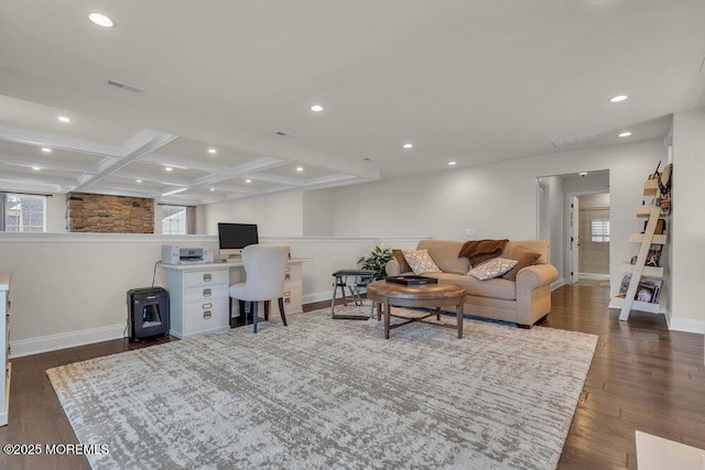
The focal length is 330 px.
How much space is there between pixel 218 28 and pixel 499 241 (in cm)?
408

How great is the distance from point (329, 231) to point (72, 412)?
694 cm

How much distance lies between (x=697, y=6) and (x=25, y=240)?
528 cm

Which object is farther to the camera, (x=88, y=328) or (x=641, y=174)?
(x=641, y=174)

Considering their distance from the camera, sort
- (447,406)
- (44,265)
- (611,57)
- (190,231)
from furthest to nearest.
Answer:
(190,231), (44,265), (611,57), (447,406)

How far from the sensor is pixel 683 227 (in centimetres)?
367

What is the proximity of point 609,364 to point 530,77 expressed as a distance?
2.49 m

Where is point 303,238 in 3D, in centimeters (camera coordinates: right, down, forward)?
(-81, 5, 548)

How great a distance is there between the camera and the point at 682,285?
144 inches

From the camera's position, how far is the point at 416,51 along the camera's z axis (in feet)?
8.04

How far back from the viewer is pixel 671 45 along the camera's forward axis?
238 cm

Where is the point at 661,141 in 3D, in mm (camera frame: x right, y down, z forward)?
(4264, -1292, 4590)

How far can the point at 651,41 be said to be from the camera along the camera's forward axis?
2324mm

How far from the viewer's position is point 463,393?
2.19 metres

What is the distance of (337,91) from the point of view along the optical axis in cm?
316

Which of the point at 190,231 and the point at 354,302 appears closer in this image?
the point at 354,302

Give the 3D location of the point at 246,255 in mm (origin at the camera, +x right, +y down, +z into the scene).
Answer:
(-1144, 225, 3580)

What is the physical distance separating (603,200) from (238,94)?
29.7 ft

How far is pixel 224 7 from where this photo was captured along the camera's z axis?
6.55 ft

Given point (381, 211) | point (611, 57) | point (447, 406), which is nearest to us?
point (447, 406)

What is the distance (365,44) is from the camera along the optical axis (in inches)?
93.2

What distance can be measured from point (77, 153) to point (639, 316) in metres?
8.46

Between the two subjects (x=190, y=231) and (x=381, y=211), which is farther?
(x=190, y=231)
